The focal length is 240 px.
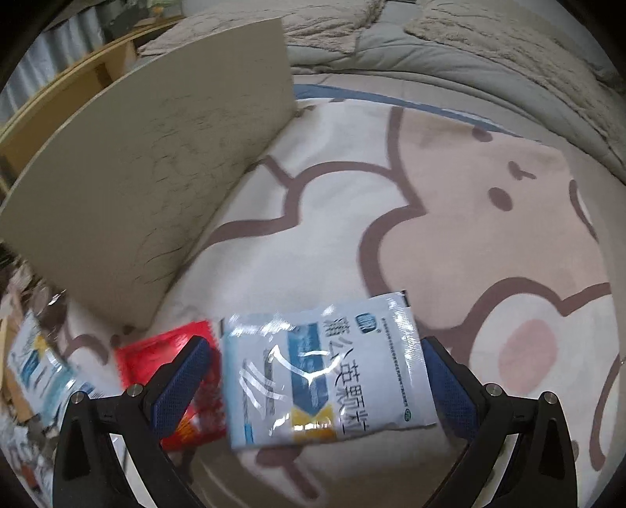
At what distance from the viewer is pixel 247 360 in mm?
101

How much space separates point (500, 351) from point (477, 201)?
11.2 centimetres

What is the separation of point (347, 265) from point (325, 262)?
12 millimetres

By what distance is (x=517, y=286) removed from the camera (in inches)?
4.27

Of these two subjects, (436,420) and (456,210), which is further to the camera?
(456,210)

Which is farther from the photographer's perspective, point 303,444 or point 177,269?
point 177,269

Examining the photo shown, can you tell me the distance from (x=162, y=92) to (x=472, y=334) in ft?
0.669

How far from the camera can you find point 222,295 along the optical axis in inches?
4.97

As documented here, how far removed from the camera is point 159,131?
93 millimetres

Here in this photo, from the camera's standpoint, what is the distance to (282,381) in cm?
9.5

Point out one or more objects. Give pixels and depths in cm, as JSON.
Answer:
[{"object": "beige board", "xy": [145, 164], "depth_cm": 9.3}, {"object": "red sachet", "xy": [146, 357], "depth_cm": 10.5}, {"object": "light blue medicine sachet", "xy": [329, 369], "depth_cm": 9.5}]

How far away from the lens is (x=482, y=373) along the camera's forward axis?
3.49 inches

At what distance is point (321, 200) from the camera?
0.158 metres

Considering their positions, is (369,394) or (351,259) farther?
(351,259)

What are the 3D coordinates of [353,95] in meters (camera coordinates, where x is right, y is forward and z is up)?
(0.048, 0.245, 0.218)

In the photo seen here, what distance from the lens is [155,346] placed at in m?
0.108

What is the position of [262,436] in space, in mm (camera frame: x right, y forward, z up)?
(-23, 84, -72)

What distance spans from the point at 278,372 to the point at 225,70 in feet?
0.604
